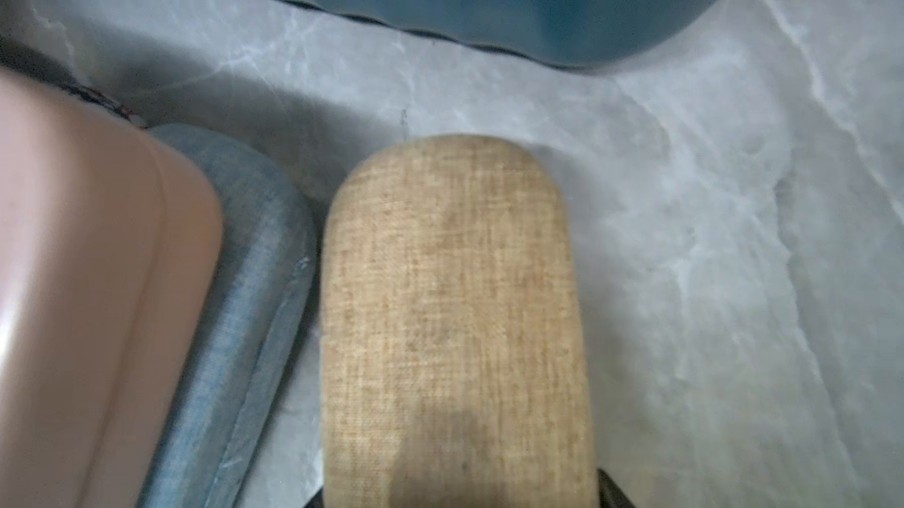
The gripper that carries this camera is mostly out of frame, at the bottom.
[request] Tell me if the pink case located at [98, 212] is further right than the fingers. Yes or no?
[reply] No.
